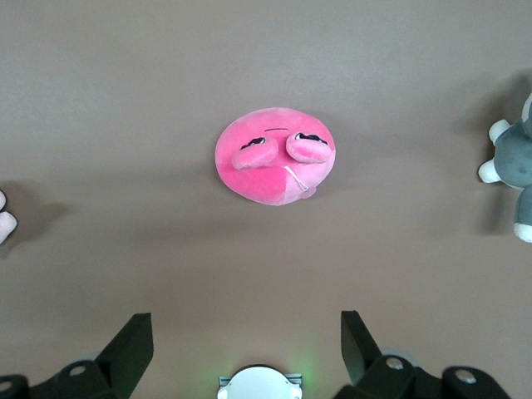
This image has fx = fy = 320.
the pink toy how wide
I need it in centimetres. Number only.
18.0
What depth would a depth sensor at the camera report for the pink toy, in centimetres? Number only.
40.2
